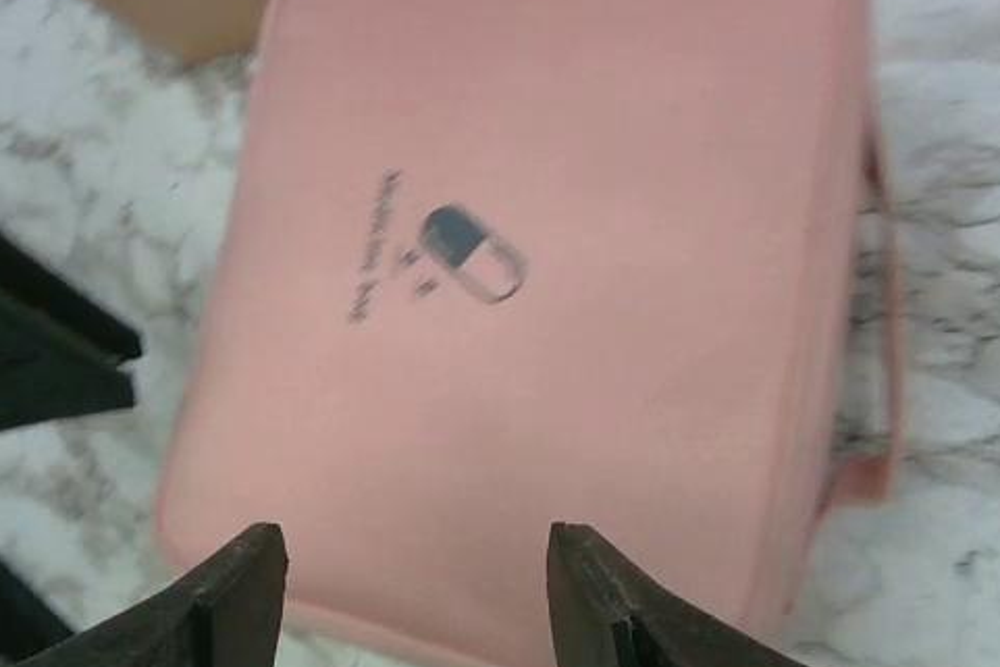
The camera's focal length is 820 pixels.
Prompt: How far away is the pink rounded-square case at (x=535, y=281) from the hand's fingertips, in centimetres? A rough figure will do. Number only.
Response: 12

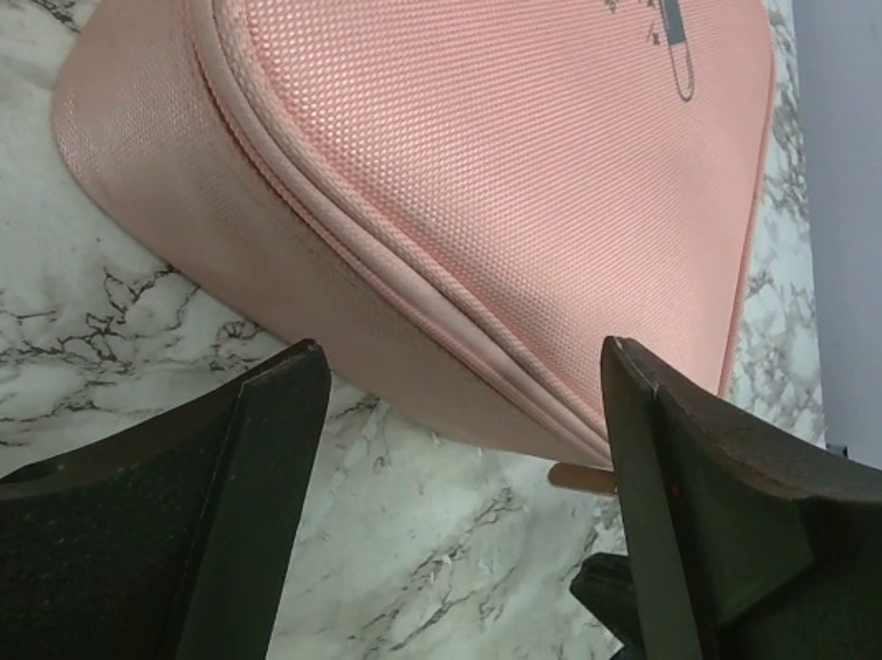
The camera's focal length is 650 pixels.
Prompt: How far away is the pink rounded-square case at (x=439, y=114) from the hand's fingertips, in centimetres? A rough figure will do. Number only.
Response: 5

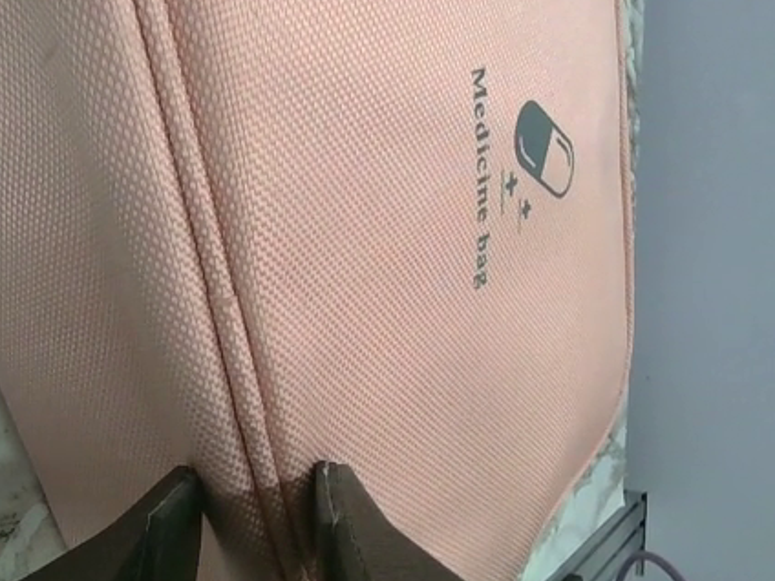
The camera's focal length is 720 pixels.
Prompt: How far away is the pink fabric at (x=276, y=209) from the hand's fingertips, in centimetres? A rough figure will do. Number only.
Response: 6

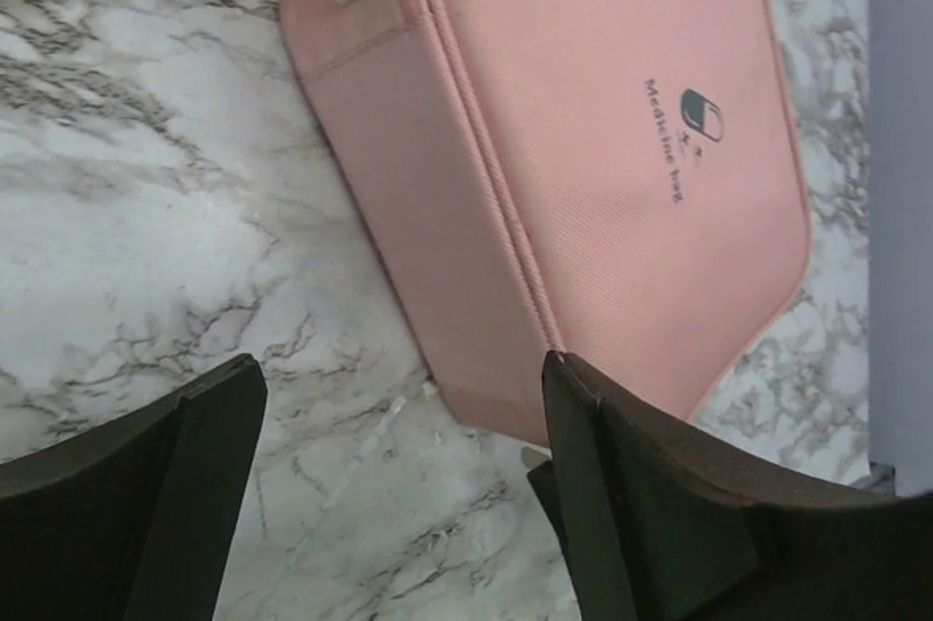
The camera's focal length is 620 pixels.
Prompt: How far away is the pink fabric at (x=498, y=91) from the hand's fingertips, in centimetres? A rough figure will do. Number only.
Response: 11

